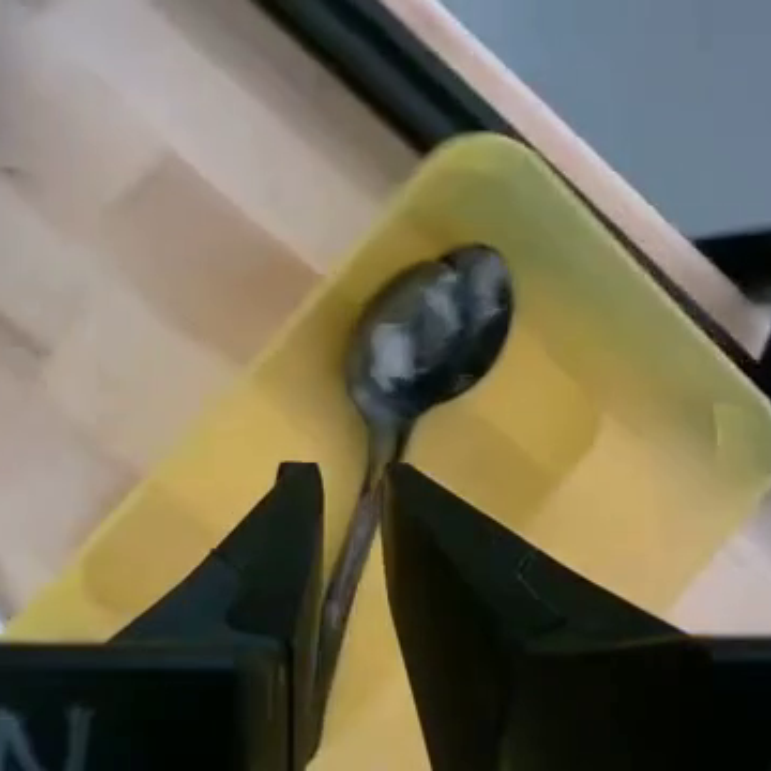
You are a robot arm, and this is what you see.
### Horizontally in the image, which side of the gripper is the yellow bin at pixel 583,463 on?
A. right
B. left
A

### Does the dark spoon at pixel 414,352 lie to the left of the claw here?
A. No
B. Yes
A

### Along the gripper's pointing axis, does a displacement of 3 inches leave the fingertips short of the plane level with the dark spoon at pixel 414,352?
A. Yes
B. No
A

